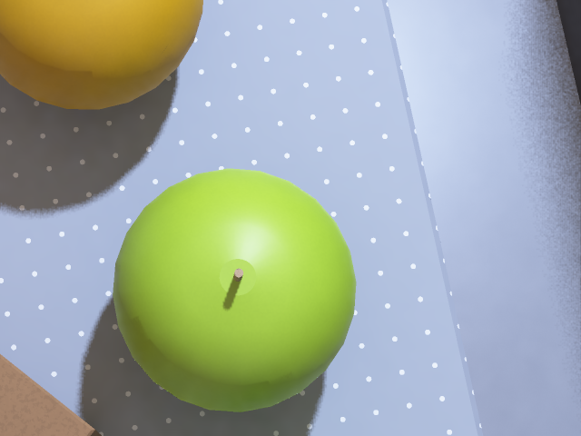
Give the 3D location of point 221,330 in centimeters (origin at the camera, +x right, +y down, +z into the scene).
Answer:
(-1.9, 3.2, 55.4)

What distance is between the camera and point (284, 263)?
0.56m

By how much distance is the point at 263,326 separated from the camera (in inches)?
21.85

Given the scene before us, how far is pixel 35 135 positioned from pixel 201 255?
9.6cm

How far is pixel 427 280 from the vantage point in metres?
0.62

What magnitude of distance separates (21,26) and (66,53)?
0.60 inches

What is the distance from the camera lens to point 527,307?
4.831 feet

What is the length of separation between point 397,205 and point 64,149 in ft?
0.36

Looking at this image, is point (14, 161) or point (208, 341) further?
point (14, 161)

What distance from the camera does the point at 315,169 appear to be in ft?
2.06

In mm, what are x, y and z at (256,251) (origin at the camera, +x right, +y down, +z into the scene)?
(-10, 9, 557)

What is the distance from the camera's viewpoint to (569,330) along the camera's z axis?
1472 mm

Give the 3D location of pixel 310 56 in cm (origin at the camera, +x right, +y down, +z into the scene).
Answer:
(0.7, -5.2, 63.4)

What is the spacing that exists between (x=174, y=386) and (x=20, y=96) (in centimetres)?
11.7

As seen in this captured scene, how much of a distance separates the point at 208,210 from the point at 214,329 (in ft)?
0.11

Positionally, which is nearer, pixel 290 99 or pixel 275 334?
pixel 275 334

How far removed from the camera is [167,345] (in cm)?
56.1

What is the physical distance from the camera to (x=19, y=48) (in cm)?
57.3

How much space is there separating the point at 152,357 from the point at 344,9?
0.463ft

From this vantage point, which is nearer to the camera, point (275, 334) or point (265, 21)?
point (275, 334)

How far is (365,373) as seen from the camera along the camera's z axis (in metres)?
0.62
